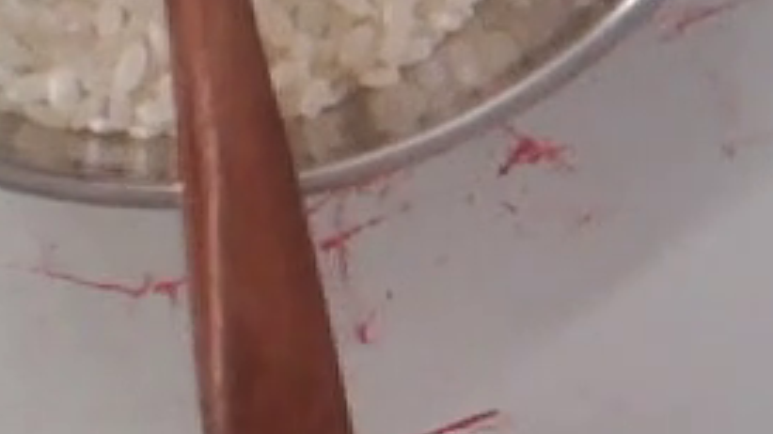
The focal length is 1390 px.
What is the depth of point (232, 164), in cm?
14.3
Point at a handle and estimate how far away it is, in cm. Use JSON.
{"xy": [269, 381], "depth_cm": 13.7}
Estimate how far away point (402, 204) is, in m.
0.219
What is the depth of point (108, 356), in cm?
21.9
